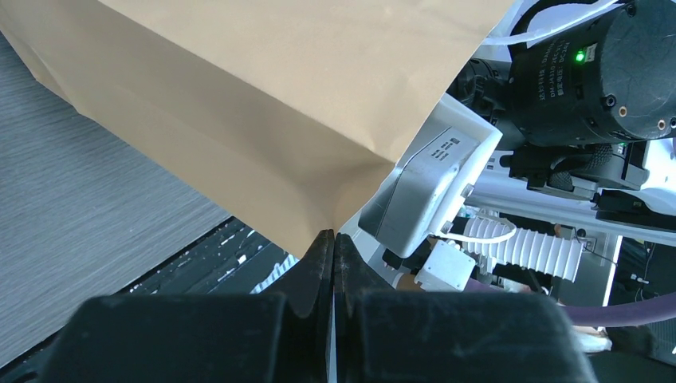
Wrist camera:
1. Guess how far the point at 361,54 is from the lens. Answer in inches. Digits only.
4.6
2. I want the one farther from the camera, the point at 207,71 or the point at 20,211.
point at 20,211
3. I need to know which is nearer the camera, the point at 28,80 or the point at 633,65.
point at 633,65
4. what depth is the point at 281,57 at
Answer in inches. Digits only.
4.6
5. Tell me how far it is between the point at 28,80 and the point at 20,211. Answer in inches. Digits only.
3.8
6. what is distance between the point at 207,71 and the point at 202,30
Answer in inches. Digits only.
0.6
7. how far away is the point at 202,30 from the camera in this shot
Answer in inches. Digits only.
4.8
